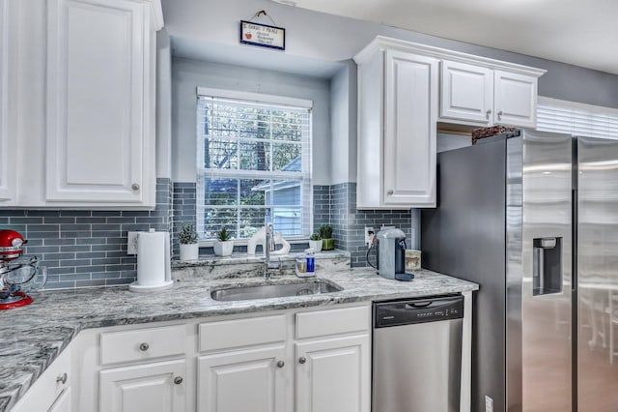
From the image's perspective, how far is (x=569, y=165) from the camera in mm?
1830

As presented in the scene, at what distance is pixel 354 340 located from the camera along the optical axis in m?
1.70

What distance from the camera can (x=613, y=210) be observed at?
1.93m

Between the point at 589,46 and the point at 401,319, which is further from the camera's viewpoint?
the point at 589,46

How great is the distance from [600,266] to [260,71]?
2516 millimetres

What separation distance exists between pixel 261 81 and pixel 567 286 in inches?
92.4

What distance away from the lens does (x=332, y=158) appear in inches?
103

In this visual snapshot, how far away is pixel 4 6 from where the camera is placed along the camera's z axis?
4.64 feet

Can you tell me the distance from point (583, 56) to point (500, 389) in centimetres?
303

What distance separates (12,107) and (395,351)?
2164 mm

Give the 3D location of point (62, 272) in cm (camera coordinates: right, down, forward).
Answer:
(-132, 35, 177)

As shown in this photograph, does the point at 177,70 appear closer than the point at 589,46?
Yes

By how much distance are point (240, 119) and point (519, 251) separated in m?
1.97

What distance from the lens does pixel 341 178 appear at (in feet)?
8.13

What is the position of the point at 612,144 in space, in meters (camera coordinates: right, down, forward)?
(1.79, -0.36, 1.94)

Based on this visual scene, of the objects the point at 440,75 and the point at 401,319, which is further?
the point at 440,75

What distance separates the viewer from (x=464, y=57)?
2.31 meters

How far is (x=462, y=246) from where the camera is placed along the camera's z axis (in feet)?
6.86

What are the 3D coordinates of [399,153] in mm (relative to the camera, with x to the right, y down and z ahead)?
(596, -347, 2176)

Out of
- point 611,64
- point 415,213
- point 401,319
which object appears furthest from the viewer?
point 611,64

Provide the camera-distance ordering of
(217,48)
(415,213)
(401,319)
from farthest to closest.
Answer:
(415,213) > (217,48) > (401,319)

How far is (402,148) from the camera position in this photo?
2182 mm

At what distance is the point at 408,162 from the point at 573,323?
1.30m
